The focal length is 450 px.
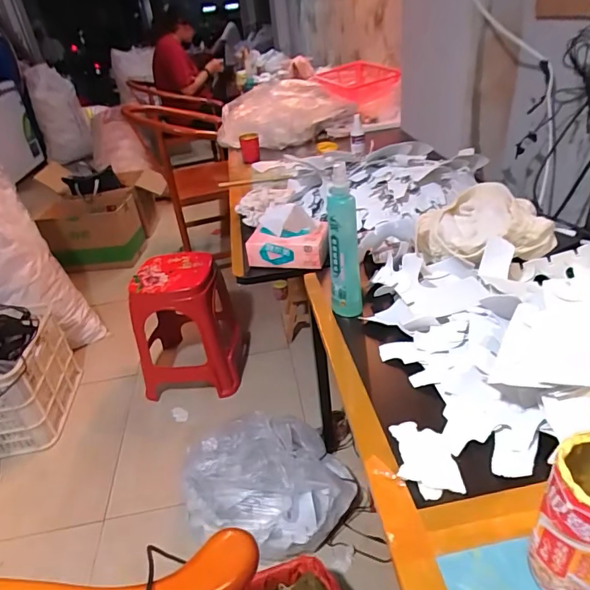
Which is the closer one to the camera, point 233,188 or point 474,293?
point 474,293

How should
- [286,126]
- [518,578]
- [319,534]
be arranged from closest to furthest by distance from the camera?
[518,578], [319,534], [286,126]

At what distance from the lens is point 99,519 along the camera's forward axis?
122.6 centimetres

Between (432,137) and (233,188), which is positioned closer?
(233,188)

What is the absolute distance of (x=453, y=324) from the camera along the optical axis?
1.890 ft

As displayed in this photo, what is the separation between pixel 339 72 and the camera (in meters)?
1.52

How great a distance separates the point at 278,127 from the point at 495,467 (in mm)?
1137

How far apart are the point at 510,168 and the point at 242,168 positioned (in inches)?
27.70

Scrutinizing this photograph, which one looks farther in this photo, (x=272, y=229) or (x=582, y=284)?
(x=272, y=229)

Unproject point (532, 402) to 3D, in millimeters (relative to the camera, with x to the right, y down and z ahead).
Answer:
(239, 108, 452)

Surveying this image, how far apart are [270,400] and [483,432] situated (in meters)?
1.24

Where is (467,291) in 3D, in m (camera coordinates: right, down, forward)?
(0.222, -0.005, 0.579)

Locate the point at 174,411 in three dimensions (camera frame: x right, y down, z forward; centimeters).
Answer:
(-40.8, 39.4, 152.6)

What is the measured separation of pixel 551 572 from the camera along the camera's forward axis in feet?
1.05

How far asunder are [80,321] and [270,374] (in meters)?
0.76

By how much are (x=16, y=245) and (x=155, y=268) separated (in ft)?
1.52

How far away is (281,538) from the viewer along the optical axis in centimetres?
108.7

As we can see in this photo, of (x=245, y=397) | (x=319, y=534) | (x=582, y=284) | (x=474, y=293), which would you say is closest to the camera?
(x=582, y=284)

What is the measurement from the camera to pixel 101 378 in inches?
67.36

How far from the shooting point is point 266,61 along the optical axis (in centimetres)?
217.5

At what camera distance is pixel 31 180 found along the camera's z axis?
7.222 ft

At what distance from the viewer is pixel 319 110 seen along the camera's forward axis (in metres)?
1.31

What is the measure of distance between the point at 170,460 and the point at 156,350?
0.51m
